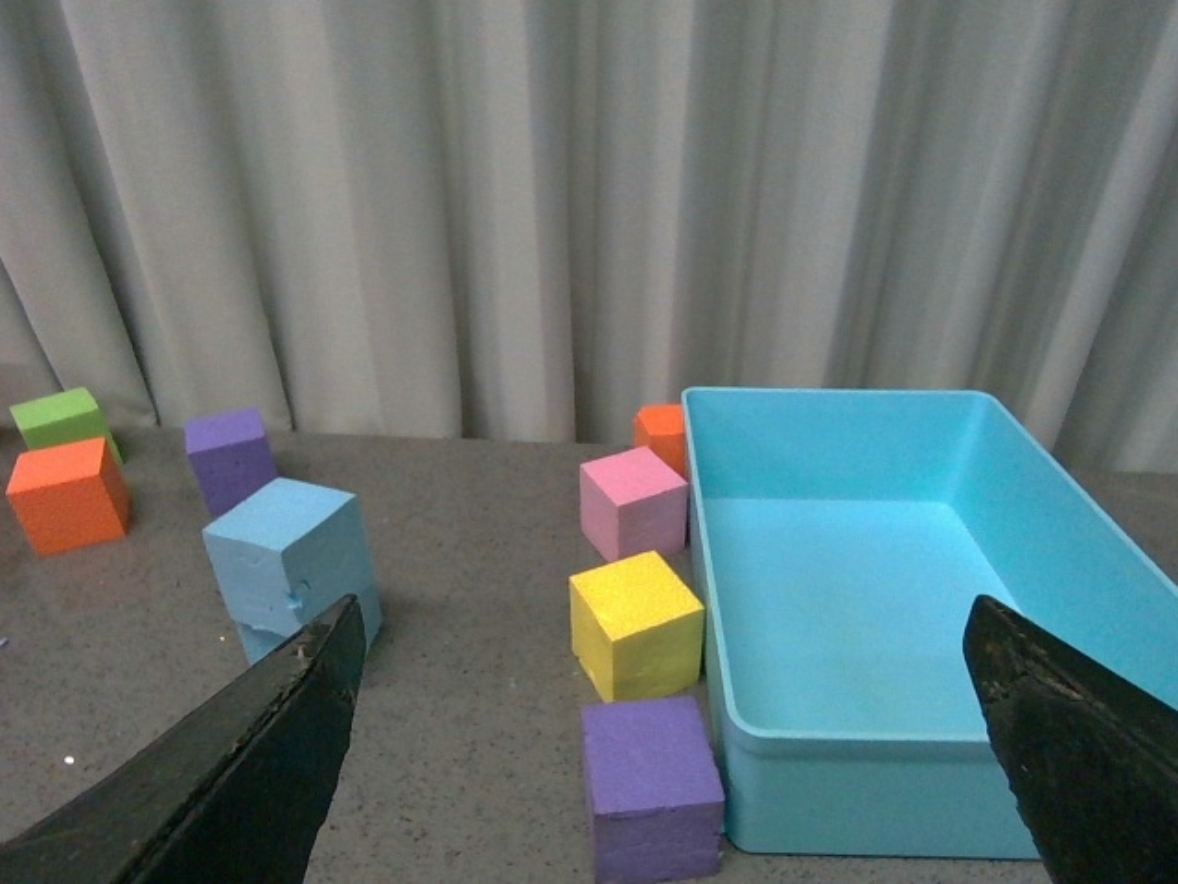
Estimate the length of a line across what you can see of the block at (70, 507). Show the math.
Actual size ≈ 8.2 cm
Endpoints: (56, 446), (80, 546)
Size in the image = √((80 - 56)² + (546 - 446)²) = 103 px
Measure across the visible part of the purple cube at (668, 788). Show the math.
Actual size ≈ 5.8 cm
Endpoints: (588, 796), (720, 784)
Size in the image = √((720 - 588)² + (796 - 784)²) = 133 px
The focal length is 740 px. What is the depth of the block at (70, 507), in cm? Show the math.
Distance = focal length · actual size / size in the image = 740 · 8.2 / 103 = 58.9 cm
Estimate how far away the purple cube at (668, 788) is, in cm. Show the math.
Distance = focal length · actual size / size in the image = 740 · 5.8 / 133 = 32.3 cm
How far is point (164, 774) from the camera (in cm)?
6.7
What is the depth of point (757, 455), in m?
0.603
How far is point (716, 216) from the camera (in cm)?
64.4
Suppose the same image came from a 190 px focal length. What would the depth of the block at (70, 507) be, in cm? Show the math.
Distance = focal length · actual size / size in the image = 190 · 8.2 / 103 = 15.1 cm
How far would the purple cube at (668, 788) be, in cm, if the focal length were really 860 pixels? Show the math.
Distance = focal length · actual size / size in the image = 860 · 5.8 / 133 = 37.5 cm
